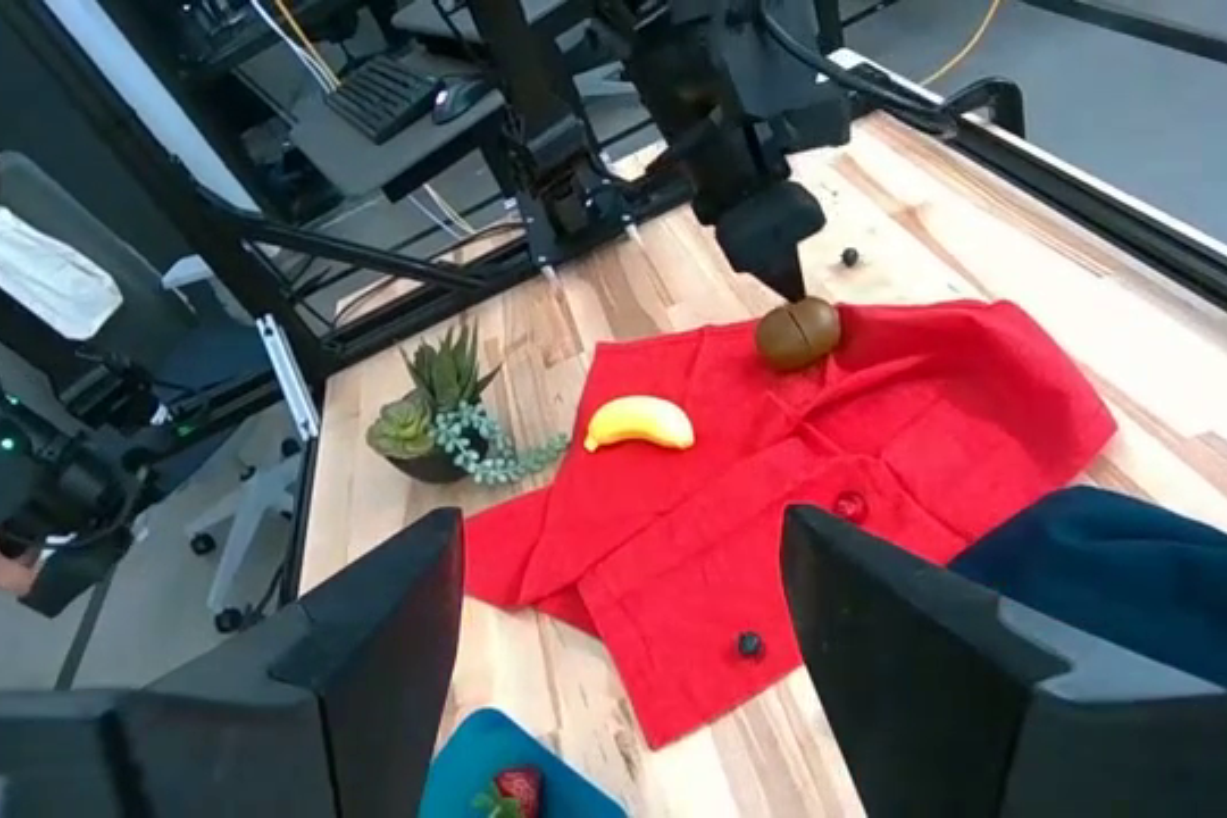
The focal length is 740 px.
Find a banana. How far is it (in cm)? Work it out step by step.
Location: (641, 416)
Edge pixels: (589, 424), (689, 421)
Size in pixels = √((689 - 589)² + (424 - 421)²) = 100 px
Real size ≈ 8.4 cm
Distance from the camera = focal length · real size / size in pixels = 740 · 8.4 / 100 = 62.2 cm
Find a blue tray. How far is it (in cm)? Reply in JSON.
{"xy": [489, 746], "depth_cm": 42.9}
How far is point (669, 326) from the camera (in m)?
0.70
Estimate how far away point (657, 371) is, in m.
0.66
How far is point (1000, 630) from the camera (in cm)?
6.6
